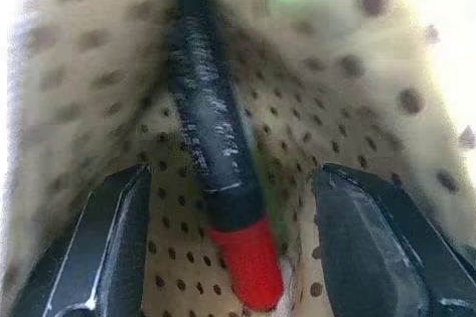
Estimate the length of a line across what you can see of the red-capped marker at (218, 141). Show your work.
True span: about 1.4 cm
Edge pixels: (191, 148), (244, 135)
Span in pixels = sqrt((244 - 191)^2 + (148 - 135)^2) = 55 px
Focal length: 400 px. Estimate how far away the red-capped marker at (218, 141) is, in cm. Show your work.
Depth = focal length * true span / span in pixels = 400 * 1.4 / 55 = 10.2 cm
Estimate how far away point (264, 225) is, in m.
0.107
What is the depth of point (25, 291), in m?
0.060
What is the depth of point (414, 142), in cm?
7.1
